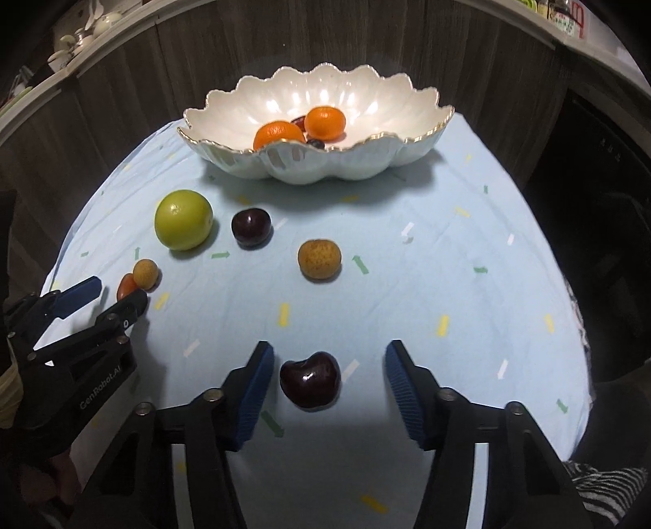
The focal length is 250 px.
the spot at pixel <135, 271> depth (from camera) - 150 mm
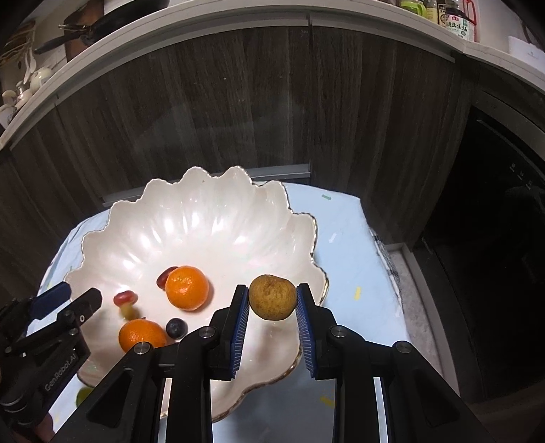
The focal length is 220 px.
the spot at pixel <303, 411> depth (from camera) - 132 mm
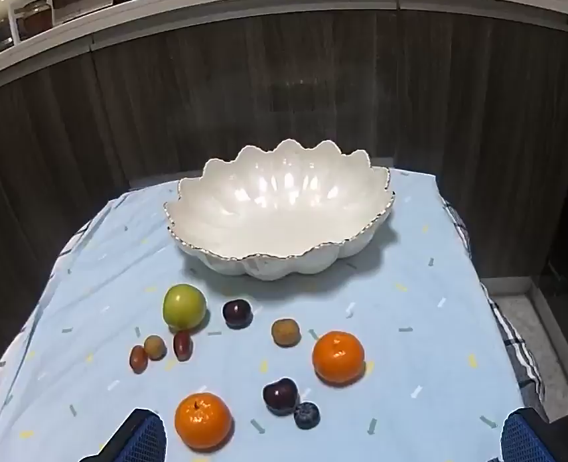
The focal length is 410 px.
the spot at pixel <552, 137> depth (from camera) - 739 mm
